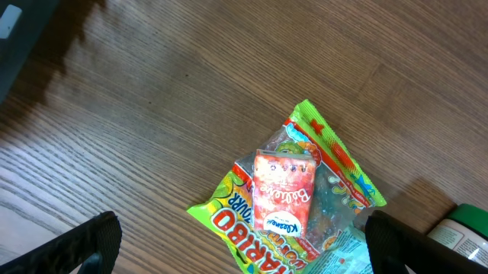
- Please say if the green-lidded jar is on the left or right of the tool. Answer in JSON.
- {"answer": "right"}
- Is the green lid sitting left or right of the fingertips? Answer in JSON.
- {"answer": "right"}
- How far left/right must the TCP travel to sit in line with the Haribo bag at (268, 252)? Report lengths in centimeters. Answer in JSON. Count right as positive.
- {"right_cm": 2.5}
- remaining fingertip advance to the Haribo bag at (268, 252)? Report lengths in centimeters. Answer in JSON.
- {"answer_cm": 10.5}
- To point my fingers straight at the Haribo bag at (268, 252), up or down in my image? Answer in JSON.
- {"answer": "down"}
